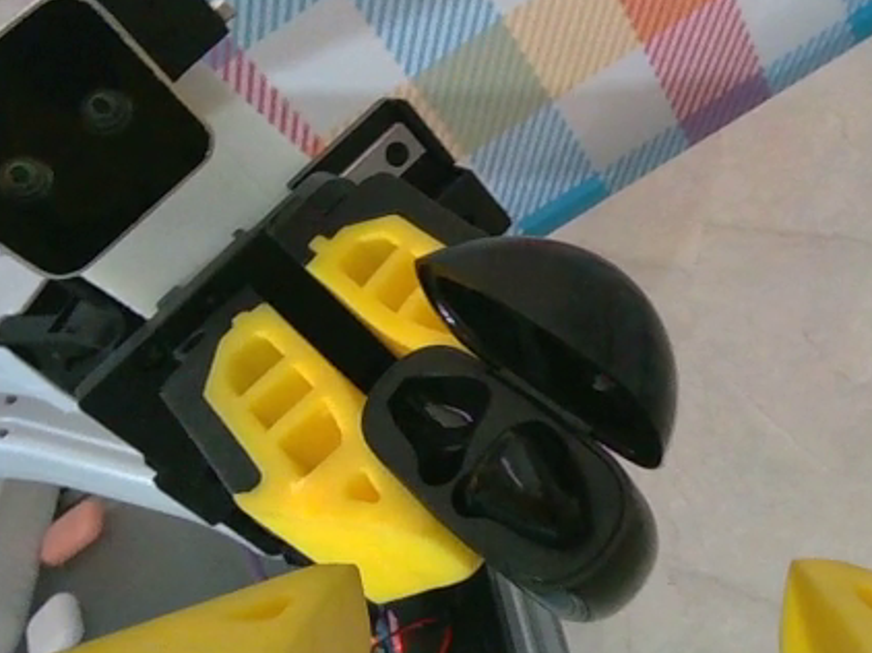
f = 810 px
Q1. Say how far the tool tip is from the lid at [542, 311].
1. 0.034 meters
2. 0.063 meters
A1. 1

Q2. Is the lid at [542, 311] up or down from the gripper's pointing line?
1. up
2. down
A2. 1

